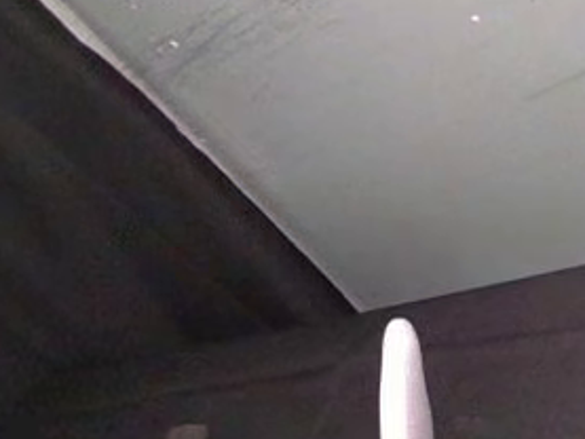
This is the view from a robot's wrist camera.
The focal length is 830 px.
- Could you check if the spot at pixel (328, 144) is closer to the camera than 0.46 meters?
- nope
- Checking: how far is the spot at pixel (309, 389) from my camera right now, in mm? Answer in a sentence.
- The spot at pixel (309, 389) sits 534 millimeters from the camera.
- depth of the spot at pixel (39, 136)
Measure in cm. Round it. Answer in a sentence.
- The distance from the camera to the spot at pixel (39, 136) is 96 centimeters.
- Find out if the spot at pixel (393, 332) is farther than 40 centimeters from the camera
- nope
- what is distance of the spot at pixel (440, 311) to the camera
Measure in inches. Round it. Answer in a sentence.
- The range from the camera to the spot at pixel (440, 311) is 19 inches.
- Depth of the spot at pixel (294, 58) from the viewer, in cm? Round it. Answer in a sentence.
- The camera sees the spot at pixel (294, 58) at a depth of 85 centimeters.
